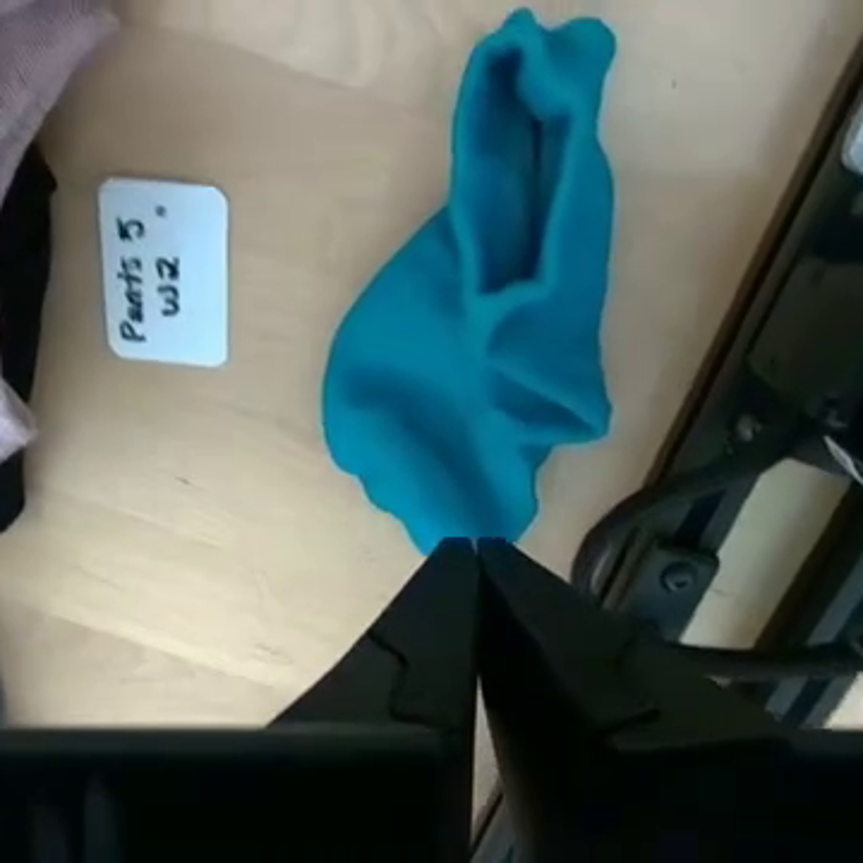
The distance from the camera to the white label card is 216 millimeters.
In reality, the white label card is 37 millimeters wide.
